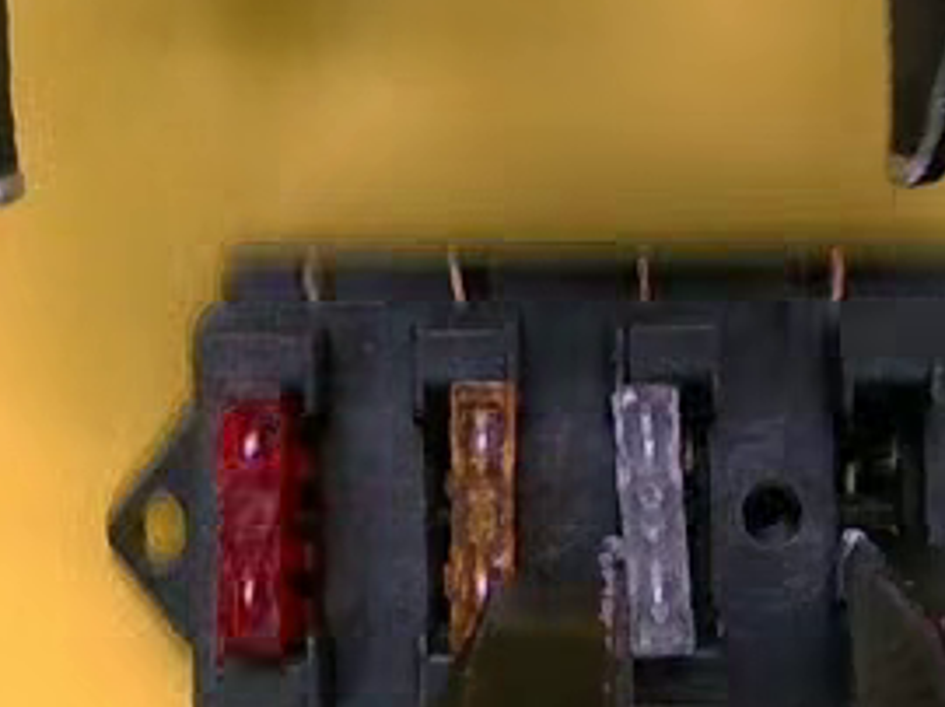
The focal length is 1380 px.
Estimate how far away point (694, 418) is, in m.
0.116
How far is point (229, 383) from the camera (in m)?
0.112
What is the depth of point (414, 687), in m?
0.113
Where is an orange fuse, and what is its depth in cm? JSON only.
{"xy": [484, 509], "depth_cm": 11.2}
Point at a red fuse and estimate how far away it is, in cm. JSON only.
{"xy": [260, 523], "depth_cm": 10.9}
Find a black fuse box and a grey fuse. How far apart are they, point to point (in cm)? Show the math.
Black fuse box: at (757, 680), depth ~ 11.5 cm
Grey fuse: at (656, 516), depth ~ 11.4 cm
Gap across the image ~ 1.6 cm
Depth gap = 11.5 - 11.4 = 0.1 cm
Total distance = sqrt(gap across the image**2 + depth gap**2) = sqrt(1.6**2 + 0.1**2) = 1.6 cm
